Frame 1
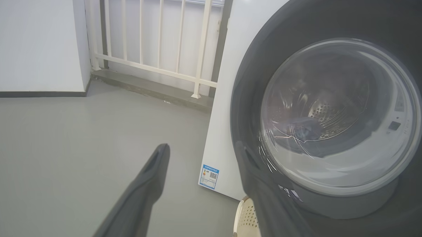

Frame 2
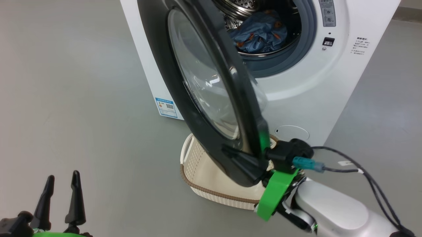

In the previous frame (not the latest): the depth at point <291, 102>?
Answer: Depth: 52.2 cm.
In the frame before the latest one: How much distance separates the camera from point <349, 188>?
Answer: Roughly 51.9 cm.
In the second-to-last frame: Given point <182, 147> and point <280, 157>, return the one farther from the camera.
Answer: Farther: point <182, 147>
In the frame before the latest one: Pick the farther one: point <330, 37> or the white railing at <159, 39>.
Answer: The white railing at <159, 39> lies farther out.
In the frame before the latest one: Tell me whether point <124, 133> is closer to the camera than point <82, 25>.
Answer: yep
